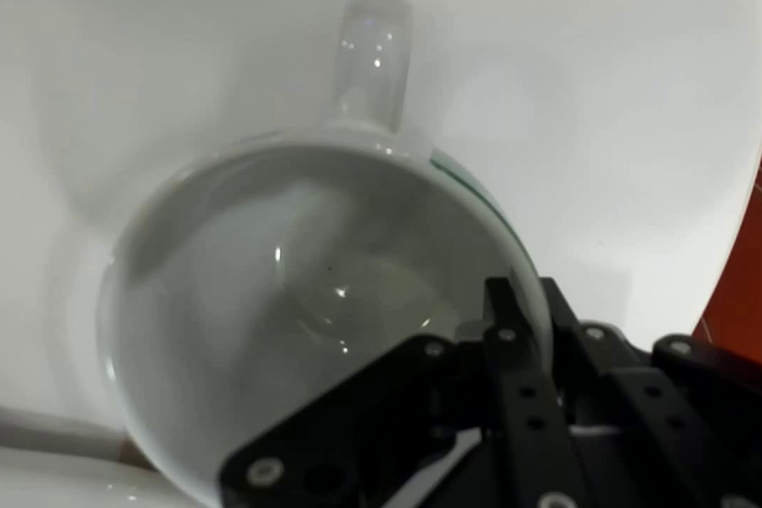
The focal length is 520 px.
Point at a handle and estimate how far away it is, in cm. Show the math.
Position in the image: (375, 34)
Opposite edges: (336, 59), (408, 67)
Size in pixels = √((408 − 336)² + (67 − 59)²) = 72 px
Physical size ≈ 2.8 cm
Distance from the camera = focal length × physical size ÷ size in pixels = 520 × 2.8 ÷ 72 = 20.2 cm
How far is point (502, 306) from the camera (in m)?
0.145
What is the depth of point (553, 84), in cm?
20.3
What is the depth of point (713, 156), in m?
0.214
